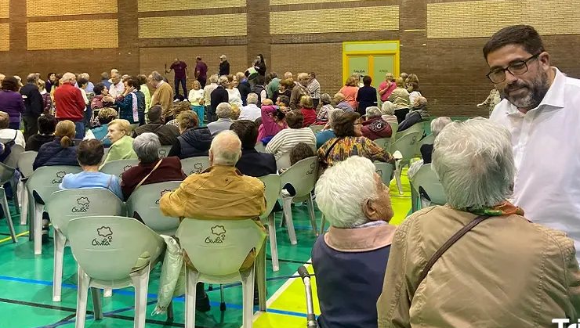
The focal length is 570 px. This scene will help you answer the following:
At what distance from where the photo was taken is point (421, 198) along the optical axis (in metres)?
5.63

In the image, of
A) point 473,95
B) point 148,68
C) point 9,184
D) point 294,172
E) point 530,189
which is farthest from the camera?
point 148,68

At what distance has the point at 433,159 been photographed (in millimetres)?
1625

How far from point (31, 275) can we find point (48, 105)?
34.2ft

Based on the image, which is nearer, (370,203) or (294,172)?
(370,203)

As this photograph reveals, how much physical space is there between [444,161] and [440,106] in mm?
17421

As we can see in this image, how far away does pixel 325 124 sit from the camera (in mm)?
9264

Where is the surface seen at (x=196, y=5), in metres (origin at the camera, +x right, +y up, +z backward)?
(-3.34, 5.65, -20.42)

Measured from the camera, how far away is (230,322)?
4.30 m

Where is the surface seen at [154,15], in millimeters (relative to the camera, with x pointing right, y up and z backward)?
(-4948, 5457, -21027)

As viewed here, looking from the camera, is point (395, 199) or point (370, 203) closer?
point (370, 203)

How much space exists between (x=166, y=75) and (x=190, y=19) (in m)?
2.26

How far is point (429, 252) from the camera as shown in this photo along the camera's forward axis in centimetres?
151

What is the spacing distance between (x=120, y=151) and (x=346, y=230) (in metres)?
5.01

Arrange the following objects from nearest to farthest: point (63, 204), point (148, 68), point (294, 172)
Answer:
point (63, 204)
point (294, 172)
point (148, 68)

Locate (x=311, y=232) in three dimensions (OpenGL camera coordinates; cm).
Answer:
(25, -80, -670)

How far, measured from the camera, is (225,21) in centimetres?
2009

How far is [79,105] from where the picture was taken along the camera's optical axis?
12471 millimetres

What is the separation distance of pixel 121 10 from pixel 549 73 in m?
21.3

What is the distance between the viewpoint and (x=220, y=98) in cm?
1373

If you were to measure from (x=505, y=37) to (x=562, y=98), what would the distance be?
30 centimetres

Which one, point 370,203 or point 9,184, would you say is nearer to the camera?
point 370,203

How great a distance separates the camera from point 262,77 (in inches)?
649
